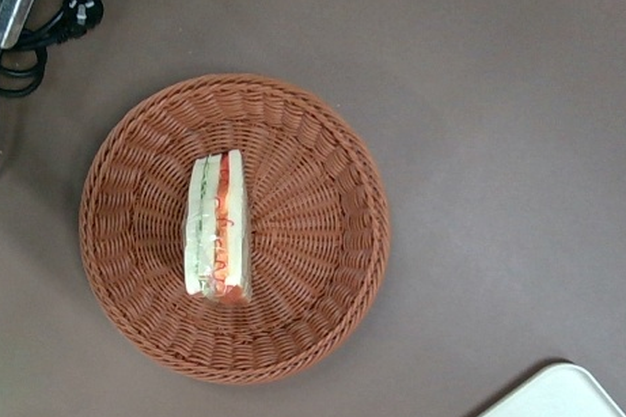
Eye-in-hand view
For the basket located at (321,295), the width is 29.2 centimetres.
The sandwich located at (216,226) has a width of 5.6 centimetres.
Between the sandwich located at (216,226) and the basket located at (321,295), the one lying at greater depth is the basket.
